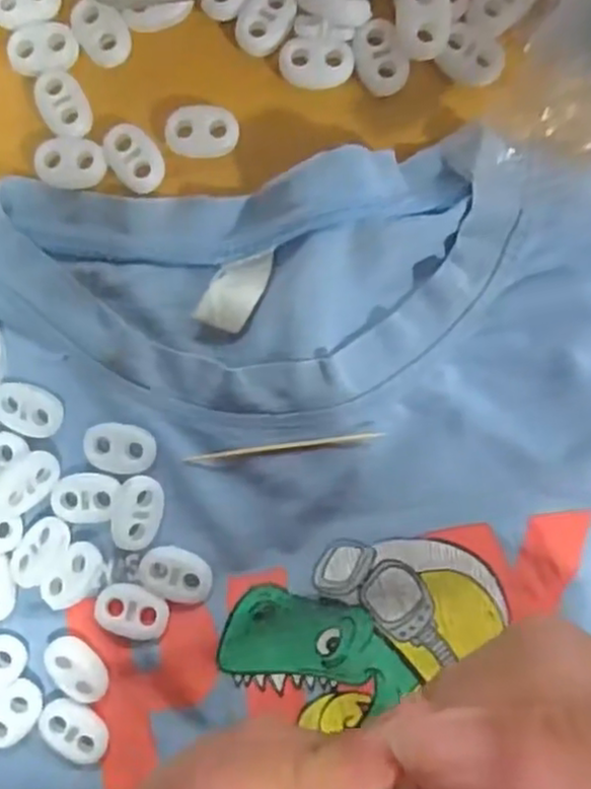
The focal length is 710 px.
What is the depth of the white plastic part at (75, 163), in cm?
21.8
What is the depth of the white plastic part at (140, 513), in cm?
21.4
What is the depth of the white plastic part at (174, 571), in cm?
21.3
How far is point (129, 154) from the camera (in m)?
0.216
